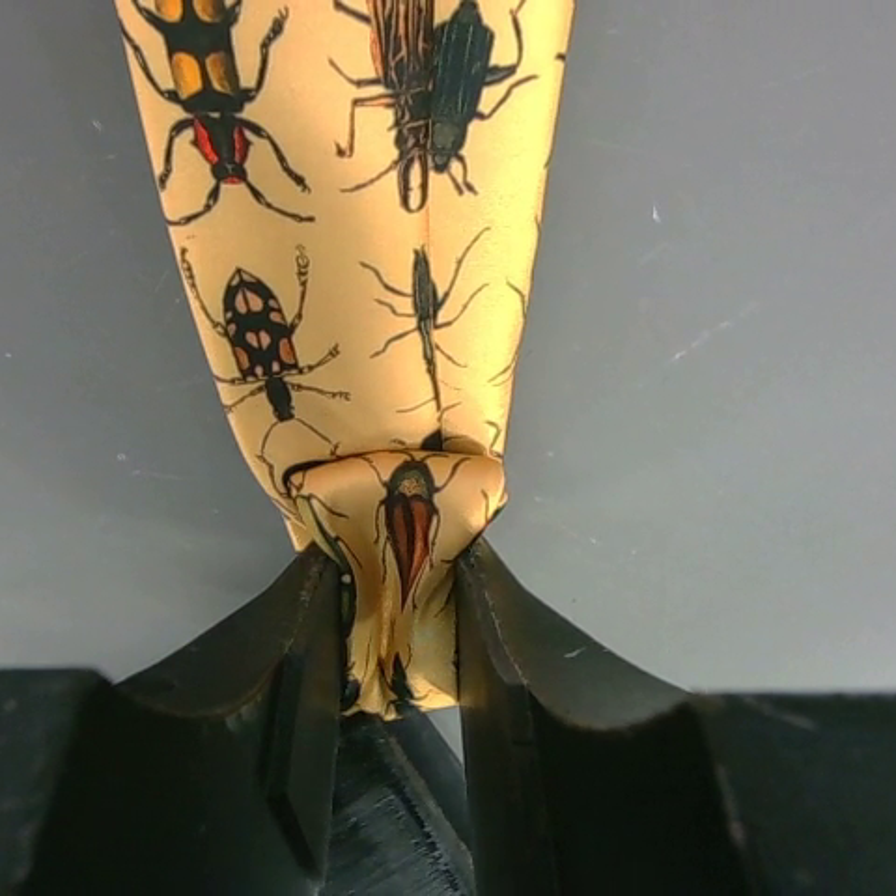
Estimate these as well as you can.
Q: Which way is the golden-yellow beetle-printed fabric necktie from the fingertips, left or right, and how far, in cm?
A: left by 0.6
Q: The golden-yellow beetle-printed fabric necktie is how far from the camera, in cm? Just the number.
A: 8.4
